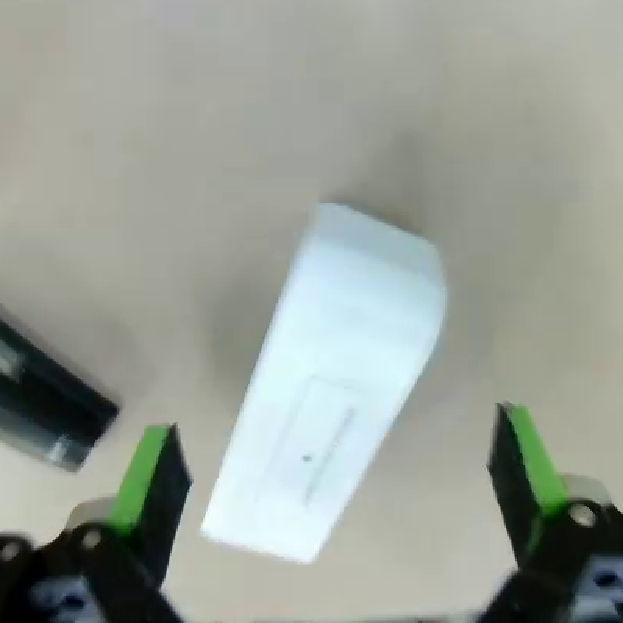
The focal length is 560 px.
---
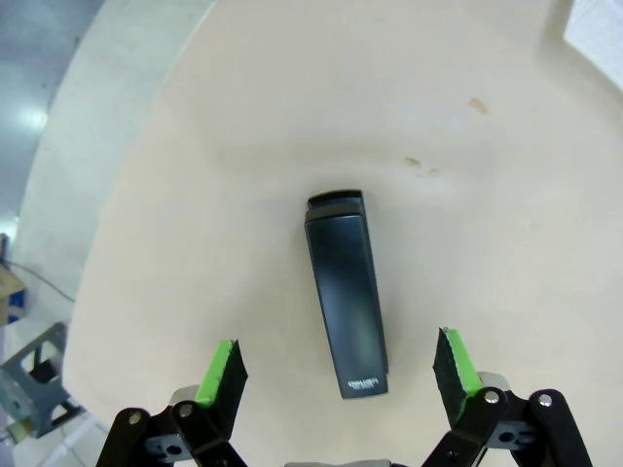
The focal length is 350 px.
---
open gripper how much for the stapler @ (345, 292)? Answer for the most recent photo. 1.1 inches
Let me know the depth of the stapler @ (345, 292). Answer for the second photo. 6.4 inches
